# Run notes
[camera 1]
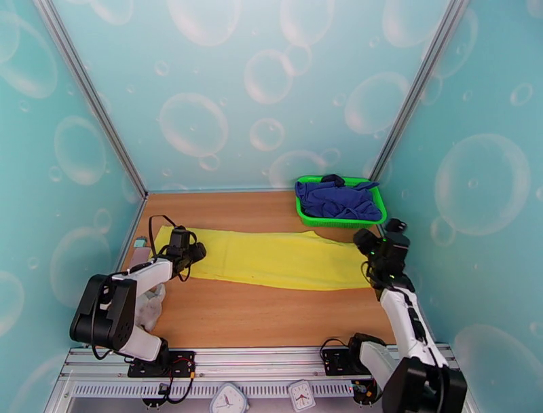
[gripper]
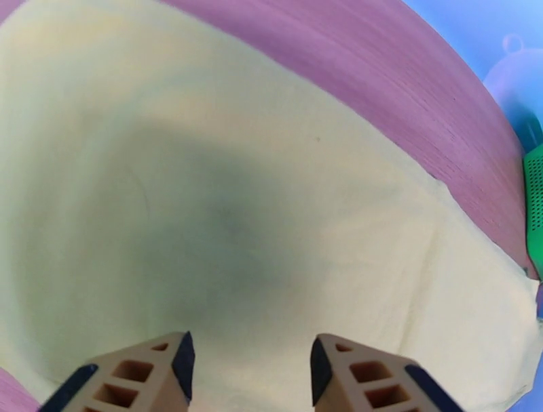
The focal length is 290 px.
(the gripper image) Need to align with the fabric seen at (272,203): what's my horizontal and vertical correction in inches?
Right 0.2 inches, up 0.9 inches

